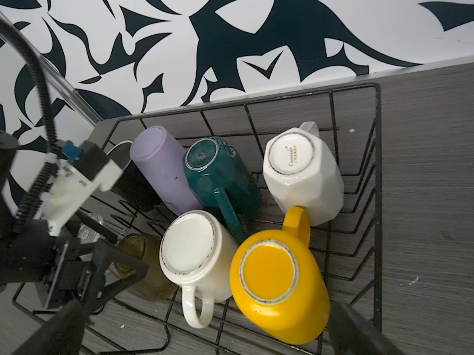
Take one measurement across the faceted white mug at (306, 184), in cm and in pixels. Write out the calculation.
True span ≈ 11.6 cm
Edge pixels: (282, 133), (324, 222)
Apparent span = √((324 - 282)² + (222 - 133)²) = 98 px
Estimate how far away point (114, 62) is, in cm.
68.7
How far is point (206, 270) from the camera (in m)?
0.28
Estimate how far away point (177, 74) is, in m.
0.65
